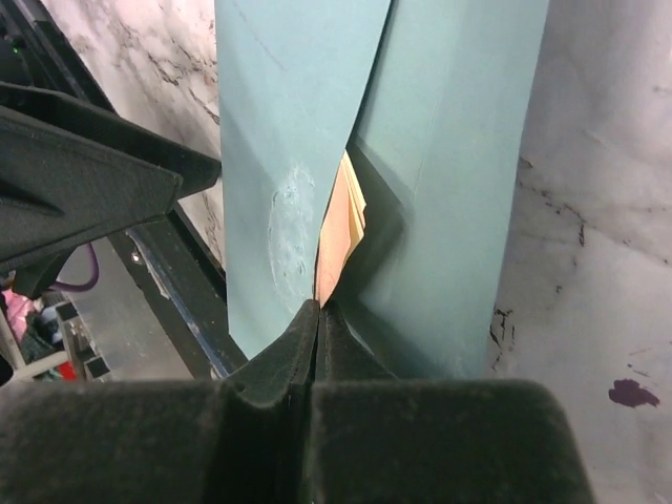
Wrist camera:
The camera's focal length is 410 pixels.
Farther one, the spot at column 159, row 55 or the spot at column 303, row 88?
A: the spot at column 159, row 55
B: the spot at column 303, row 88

A: the spot at column 159, row 55

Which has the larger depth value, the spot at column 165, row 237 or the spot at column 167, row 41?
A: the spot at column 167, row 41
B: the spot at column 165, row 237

B: the spot at column 165, row 237

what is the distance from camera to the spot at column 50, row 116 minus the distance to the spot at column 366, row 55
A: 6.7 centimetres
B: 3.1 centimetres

A: 6.7 centimetres

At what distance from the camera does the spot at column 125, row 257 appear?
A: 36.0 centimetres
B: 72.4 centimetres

A: 36.0 centimetres

